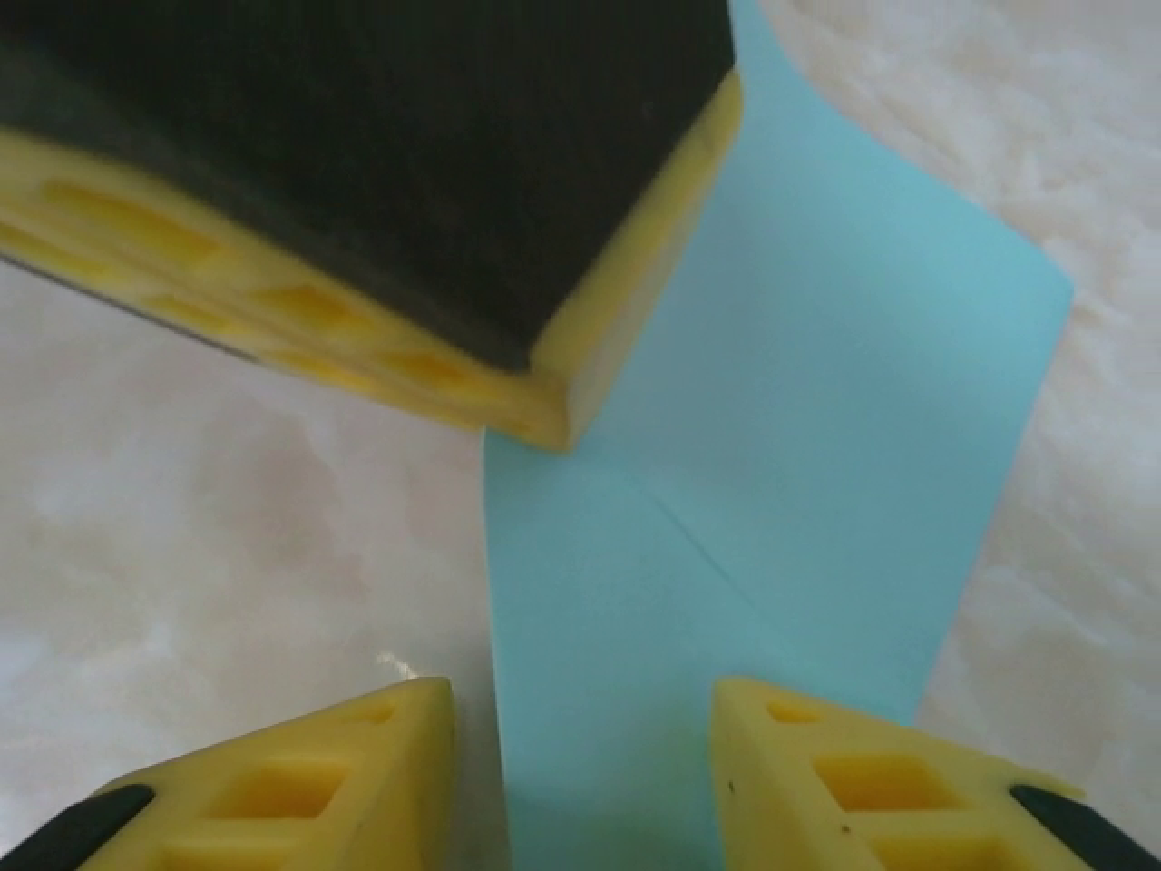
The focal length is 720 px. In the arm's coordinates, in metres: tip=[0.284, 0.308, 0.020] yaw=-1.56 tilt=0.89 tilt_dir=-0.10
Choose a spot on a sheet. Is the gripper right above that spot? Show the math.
Sheet: pixel (780, 456)
Spot straight below the gripper: (575, 718)
Gap right in the picture ≈ 0.035 m
Gap up in the picture ≈ 0.044 m
Picture right, in the arm's axes = (cos(yaw), sin(yaw)) = (cos(-1.56), sin(-1.56)) = (0.011, -1.000)
Picture up, in the arm's axes = (-sin(yaw), cos(yaw)) = (1.000, 0.011)
Move = gap right · picture right + gap up · picture up = 0.035 · (0.011, -1.000) + 0.044 · (1.000, 0.011) = (0.044, -0.035) m
Target = tip + move = (0.284, 0.308) + (0.044, -0.035) = (0.328, 0.273) m
Length of the move = √(0.044² + (-0.035)²) = 0.056 m
Lined up (within 0.02 m)? 0.056 ≥ 0.02, so no
